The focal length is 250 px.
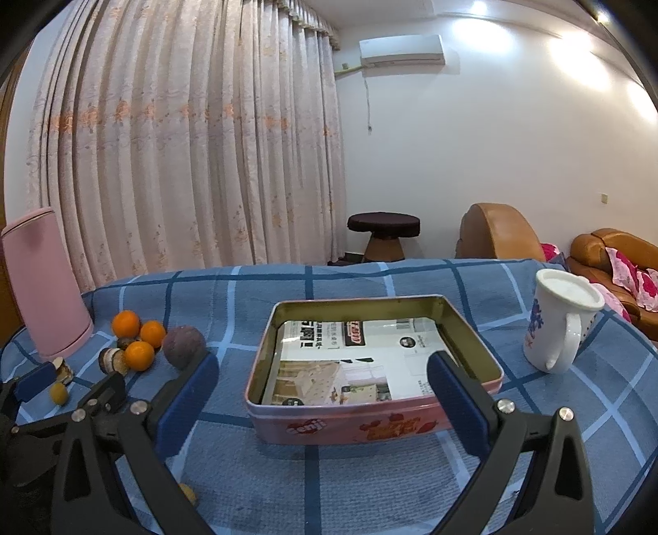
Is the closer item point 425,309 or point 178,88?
point 425,309

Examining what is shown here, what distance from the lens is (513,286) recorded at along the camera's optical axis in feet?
1.006

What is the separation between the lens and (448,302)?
262mm

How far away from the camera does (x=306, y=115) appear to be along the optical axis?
5.812 ft

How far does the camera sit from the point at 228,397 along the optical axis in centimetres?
21.0

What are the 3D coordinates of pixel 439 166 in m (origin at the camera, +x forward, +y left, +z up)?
(2.019, -1.123, 1.085)

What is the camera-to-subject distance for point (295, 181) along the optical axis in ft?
6.131

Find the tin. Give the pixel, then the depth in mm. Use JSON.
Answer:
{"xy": [370, 424], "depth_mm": 154}

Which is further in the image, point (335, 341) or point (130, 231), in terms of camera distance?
point (130, 231)

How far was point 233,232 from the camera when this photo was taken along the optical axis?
1.339 meters

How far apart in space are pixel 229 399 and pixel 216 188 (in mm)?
1296

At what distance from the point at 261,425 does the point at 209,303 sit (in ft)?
0.700

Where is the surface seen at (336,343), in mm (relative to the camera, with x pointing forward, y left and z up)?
(280, -18, -70)

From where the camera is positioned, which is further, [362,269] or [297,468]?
[362,269]

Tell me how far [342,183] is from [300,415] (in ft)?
8.329

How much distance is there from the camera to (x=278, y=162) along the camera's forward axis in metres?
1.591

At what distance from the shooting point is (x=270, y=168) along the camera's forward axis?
5.109 ft

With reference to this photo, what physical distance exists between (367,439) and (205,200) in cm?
131.2
